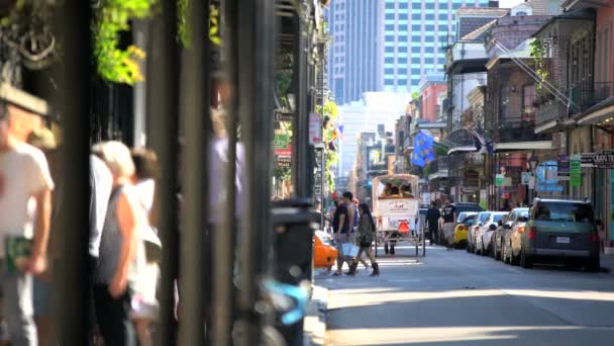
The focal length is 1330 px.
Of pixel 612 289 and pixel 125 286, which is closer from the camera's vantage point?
pixel 125 286

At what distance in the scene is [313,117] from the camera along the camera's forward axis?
22.2 m

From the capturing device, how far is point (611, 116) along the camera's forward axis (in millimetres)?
41656

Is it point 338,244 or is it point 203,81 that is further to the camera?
point 338,244

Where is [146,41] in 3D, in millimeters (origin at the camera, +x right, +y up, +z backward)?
(-477, 390, -3965)

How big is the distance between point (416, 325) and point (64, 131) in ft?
42.0

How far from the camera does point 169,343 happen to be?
13.6 feet

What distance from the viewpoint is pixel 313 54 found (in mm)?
20547

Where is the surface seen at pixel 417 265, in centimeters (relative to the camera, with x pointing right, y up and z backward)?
(267, -223, -3216)

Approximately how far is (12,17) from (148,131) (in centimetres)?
126

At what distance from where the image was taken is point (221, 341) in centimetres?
439

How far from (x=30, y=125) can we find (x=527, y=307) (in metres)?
15.5

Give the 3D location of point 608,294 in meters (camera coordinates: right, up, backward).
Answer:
(4.83, -1.95, -21.30)

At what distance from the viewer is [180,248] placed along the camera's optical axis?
419 centimetres

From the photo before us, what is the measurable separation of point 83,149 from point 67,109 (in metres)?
0.12

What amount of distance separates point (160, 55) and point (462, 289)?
1815 centimetres

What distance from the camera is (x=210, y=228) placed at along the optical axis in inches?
173

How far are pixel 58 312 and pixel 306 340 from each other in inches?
404

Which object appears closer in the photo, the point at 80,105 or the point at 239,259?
the point at 80,105

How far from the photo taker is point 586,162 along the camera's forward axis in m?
40.2

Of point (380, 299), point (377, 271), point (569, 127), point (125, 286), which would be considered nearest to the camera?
point (125, 286)

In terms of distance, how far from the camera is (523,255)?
31.5 m

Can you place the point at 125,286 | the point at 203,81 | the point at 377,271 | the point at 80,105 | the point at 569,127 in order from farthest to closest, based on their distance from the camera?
the point at 569,127
the point at 377,271
the point at 125,286
the point at 203,81
the point at 80,105
